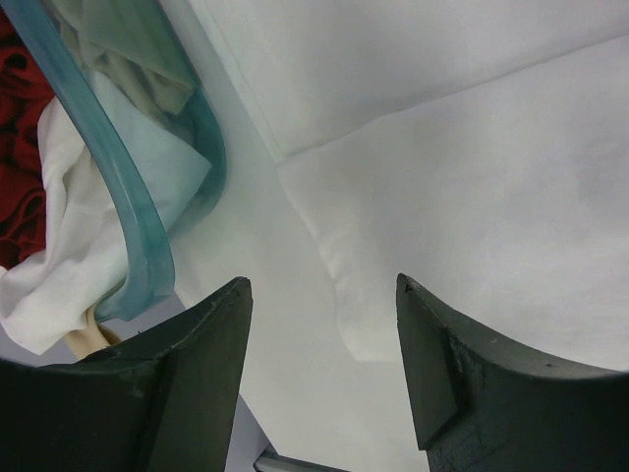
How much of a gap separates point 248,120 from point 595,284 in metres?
0.18

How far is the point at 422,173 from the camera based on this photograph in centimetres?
16.7

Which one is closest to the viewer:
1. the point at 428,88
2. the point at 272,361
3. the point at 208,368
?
the point at 208,368

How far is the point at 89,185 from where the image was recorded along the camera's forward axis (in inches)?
9.62

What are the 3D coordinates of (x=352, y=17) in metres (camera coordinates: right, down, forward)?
(0.013, -0.088, 0.153)

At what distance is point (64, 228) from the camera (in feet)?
0.76

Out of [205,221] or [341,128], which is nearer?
[341,128]

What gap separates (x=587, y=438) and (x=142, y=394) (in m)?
0.06

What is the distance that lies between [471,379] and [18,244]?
0.906ft

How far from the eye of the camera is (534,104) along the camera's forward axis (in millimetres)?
133

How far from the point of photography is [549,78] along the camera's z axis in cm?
12.7

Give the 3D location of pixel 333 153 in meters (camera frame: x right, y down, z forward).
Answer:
(0.007, -0.040, 0.187)

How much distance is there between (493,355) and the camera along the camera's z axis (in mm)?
74

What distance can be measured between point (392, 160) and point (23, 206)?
0.21 meters

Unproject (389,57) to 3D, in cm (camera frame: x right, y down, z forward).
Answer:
(2.8, -7.1, 15.2)

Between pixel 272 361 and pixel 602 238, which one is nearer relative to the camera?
pixel 602 238

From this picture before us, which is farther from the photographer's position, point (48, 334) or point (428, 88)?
point (48, 334)

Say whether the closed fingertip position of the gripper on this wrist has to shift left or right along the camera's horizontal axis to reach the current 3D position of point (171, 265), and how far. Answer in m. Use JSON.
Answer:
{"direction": "left", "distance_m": 0.069}

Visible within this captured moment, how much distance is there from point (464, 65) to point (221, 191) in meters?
0.15

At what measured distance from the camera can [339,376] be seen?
0.881ft

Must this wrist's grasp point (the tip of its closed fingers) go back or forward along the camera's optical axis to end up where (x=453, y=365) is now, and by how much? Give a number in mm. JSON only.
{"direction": "back", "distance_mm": 68}

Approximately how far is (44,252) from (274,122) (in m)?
0.17

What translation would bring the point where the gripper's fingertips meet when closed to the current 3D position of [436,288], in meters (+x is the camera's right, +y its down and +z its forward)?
(0.057, 0.007, 0.042)

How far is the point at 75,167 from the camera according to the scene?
0.787 feet

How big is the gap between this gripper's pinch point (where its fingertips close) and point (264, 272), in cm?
11.8

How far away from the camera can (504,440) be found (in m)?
0.06

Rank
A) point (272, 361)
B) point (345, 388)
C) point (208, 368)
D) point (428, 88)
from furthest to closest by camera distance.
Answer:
1. point (272, 361)
2. point (345, 388)
3. point (428, 88)
4. point (208, 368)
